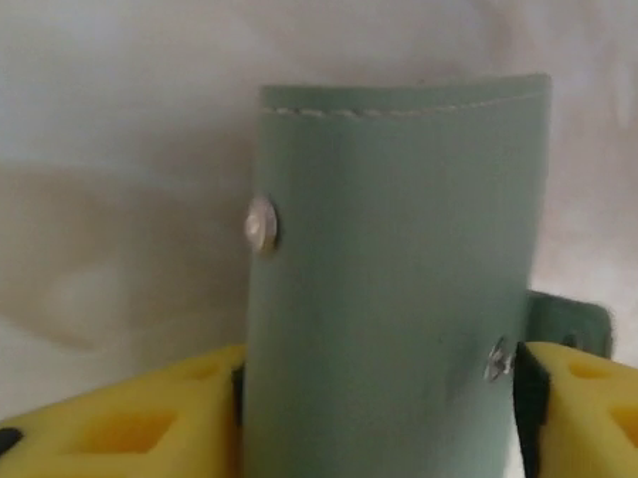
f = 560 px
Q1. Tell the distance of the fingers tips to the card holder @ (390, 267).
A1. It's 1.2 in.

